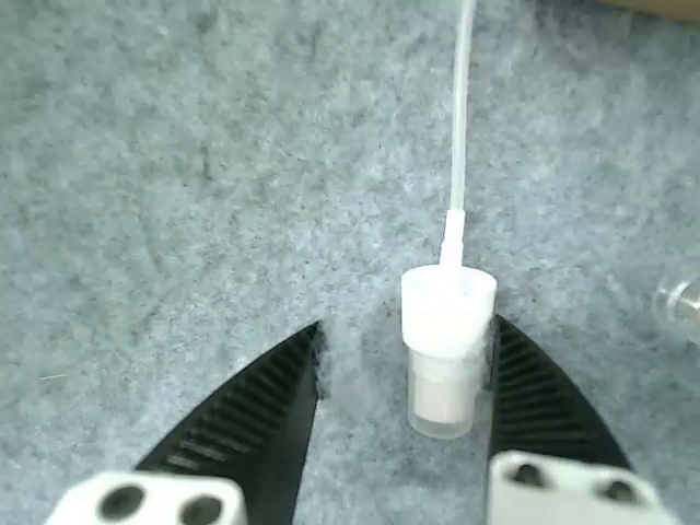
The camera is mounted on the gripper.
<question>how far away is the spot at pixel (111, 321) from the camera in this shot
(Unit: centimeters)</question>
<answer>~14.7 centimeters.</answer>
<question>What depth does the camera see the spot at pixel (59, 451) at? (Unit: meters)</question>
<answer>~0.163 meters.</answer>
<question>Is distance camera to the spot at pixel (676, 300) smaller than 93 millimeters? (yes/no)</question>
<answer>No.</answer>
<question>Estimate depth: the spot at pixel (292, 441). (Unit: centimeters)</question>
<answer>~10.4 centimeters.</answer>
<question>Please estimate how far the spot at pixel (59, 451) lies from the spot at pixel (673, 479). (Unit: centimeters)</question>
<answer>~19.0 centimeters.</answer>
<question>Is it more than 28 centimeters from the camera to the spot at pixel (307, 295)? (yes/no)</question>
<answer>No.</answer>
